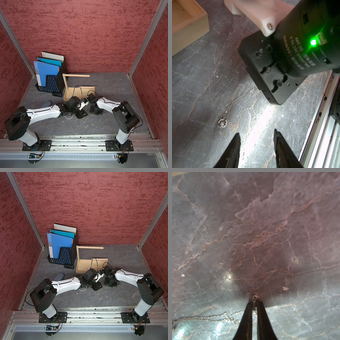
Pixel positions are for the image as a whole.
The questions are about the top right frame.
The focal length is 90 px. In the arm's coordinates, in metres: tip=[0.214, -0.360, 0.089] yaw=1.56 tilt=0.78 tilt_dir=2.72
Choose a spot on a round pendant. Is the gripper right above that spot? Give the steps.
Round pendant: at (222, 123)
Spot straight below the gripper: (241, 124)
Gap right in the image ≈ -0.030 m
Gap up in the image ≈ 0.003 m
Image right, in the arm's axes = (cos(yaw), sin(yaw)) = (cos(1.56), sin(1.56)) = (0.011, 1.000)
Image up, in the arm's axes = (-sin(yaw), cos(yaw)) = (-1.000, 0.011)
Move = gap right * image right + gap up * image up = -0.030 * (0.011, 1.000) + 0.003 * (-1.000, 0.011) = (-0.003, -0.030) m
Goal = tip + move = (0.214, -0.360) + (-0.003, -0.030) = (0.211, -0.390) m
Length of the move = sqrt((-0.003)^2 + (-0.030)^2) = 0.030 m
Lined up (within 0.02 m)? 0.030 >= 0.02, so no
